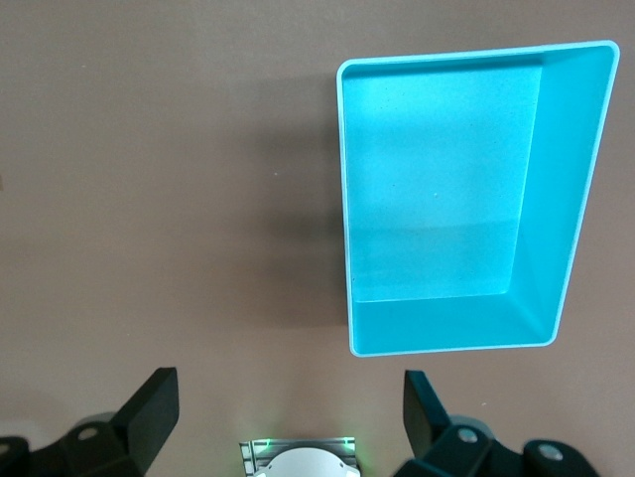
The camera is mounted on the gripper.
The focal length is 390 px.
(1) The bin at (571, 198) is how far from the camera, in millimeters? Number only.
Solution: 388
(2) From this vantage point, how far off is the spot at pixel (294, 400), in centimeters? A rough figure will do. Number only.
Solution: 62
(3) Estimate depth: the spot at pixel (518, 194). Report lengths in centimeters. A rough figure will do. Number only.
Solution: 47
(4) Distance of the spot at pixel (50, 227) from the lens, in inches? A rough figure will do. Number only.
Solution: 19
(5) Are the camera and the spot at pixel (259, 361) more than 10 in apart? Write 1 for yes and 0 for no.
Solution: 1
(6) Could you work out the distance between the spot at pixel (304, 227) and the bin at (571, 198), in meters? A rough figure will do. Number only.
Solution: 0.30
